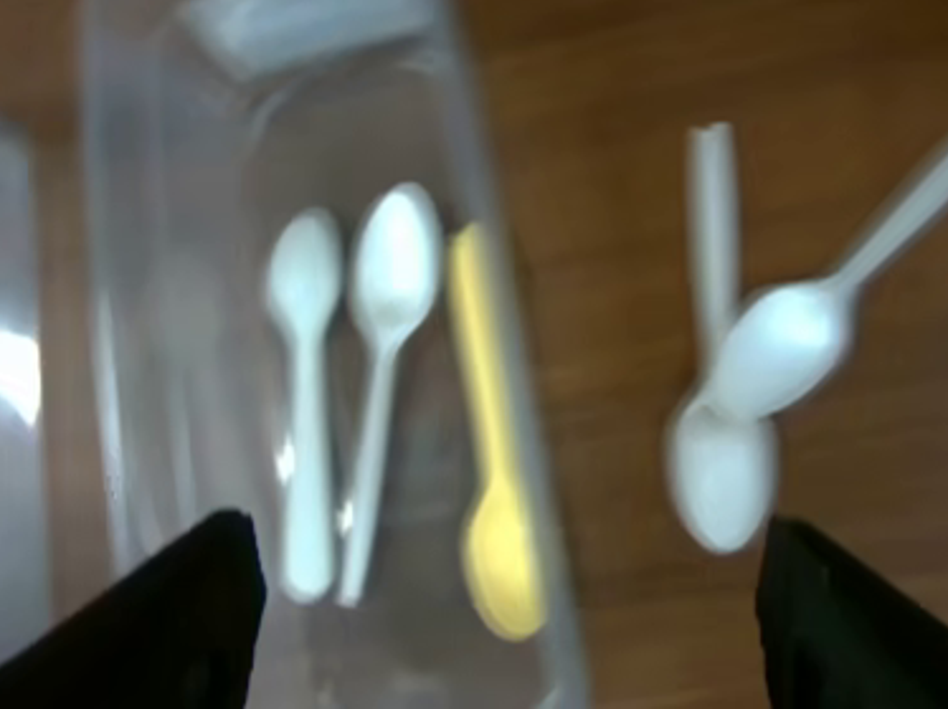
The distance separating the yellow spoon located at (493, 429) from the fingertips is 229 mm.
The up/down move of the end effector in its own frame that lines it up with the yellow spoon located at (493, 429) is 126 mm down.
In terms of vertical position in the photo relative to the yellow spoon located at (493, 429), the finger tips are further down.
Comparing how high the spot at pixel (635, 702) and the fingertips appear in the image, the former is lower.
